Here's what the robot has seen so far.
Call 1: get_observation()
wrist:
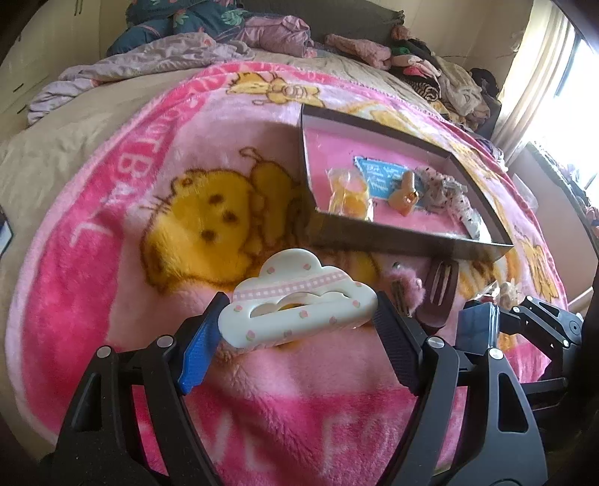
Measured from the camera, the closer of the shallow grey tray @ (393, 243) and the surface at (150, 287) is the surface at (150, 287).
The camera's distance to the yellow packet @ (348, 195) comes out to 8.5 in.
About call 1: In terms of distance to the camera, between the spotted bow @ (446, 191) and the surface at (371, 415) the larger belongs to the spotted bow @ (446, 191).
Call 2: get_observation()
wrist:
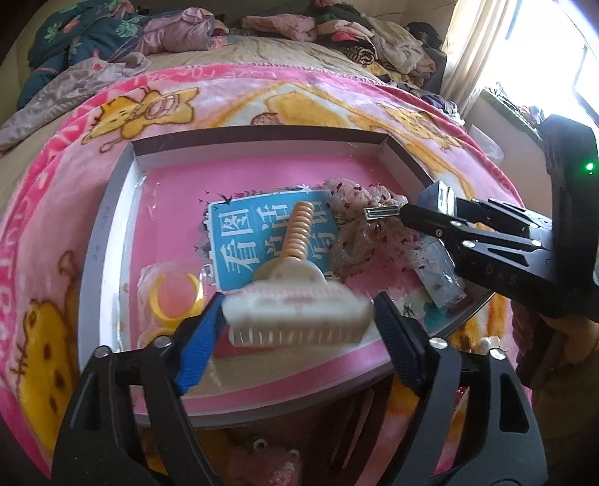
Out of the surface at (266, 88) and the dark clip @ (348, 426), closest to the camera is the dark clip @ (348, 426).
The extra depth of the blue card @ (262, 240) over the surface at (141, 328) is 2.6 in.
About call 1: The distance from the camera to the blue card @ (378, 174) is 11.0 in.
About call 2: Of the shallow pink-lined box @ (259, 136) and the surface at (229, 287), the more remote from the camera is the shallow pink-lined box @ (259, 136).
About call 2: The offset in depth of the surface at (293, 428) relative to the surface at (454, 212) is -2.3 in.
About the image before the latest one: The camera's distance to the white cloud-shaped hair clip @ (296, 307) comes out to 4.0 in.
